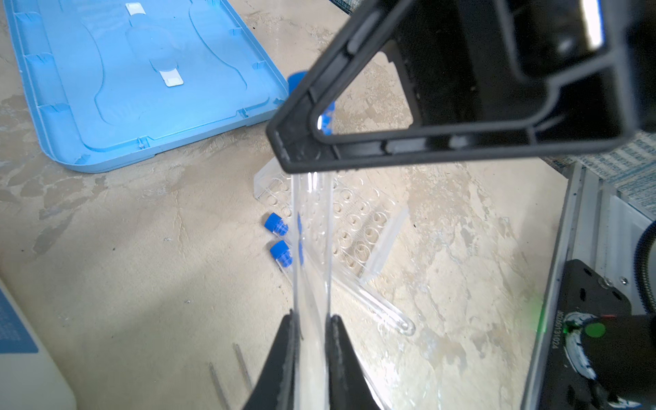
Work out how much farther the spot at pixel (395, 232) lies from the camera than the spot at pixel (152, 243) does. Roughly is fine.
Approximately 56 millimeters.
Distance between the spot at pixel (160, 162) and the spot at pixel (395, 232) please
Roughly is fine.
Approximately 254 millimeters.
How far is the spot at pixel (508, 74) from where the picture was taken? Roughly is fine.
Approximately 56 millimeters.
